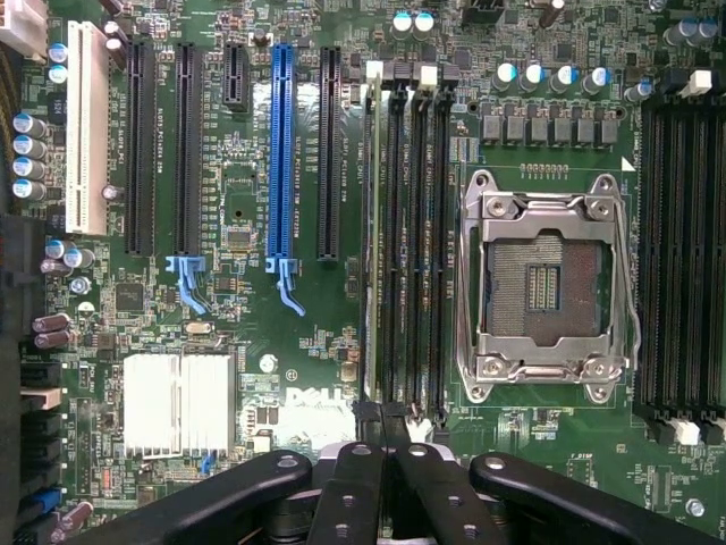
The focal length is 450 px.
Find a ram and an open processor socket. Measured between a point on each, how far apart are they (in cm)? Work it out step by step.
Ram: at (372, 227), depth ~ 19.5 cm
Open processor socket: at (545, 285), depth ~ 19.7 cm
Difference in the image plane ~ 8.0 cm
Depth difference = 19.7 - 19.5 = 0.2 cm
Total distance = sqrt(difference in the image plane**2 + depth difference**2) = sqrt(8.0**2 + 0.2**2) = 8.0 cm
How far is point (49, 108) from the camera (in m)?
0.191
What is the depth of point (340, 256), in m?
0.198
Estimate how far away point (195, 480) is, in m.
0.198
